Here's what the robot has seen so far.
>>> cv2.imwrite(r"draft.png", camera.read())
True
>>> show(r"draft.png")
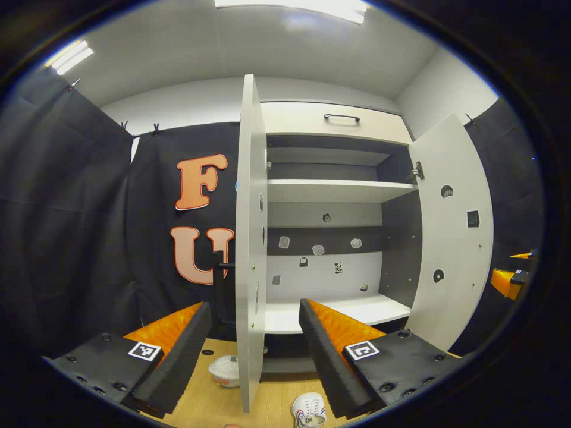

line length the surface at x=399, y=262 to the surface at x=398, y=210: 21 cm
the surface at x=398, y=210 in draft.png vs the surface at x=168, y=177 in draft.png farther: the surface at x=168, y=177 in draft.png
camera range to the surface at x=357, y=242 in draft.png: 71 cm
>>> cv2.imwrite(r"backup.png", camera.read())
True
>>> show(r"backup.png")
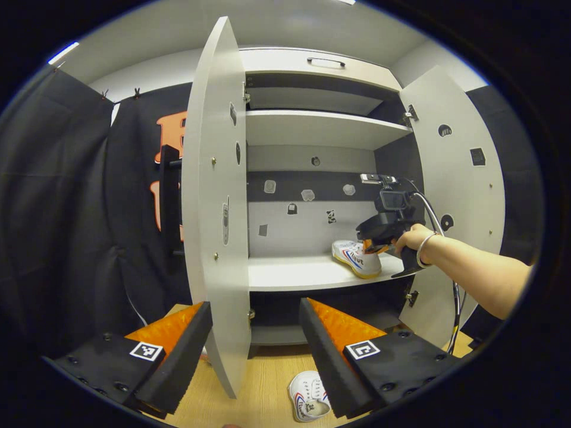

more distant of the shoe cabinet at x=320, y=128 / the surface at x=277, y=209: the surface at x=277, y=209
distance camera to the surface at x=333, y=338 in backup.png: 9 cm
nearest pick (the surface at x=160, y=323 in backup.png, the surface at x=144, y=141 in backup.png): the surface at x=160, y=323 in backup.png
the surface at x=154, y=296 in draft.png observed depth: 64 cm
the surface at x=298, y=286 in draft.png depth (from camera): 67 cm
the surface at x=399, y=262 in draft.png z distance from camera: 58 cm
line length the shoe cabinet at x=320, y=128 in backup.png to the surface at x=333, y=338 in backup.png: 53 cm
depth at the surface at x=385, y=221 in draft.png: 70 cm
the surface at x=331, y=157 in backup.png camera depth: 64 cm
